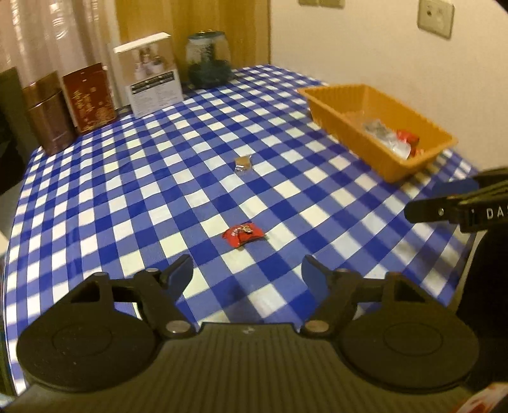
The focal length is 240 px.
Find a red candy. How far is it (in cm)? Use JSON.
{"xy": [240, 234], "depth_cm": 26.0}
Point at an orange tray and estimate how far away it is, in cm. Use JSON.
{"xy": [353, 105], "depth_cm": 47.4}
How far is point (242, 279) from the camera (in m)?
0.233
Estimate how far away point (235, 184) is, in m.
0.334
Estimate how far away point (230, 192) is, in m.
0.322
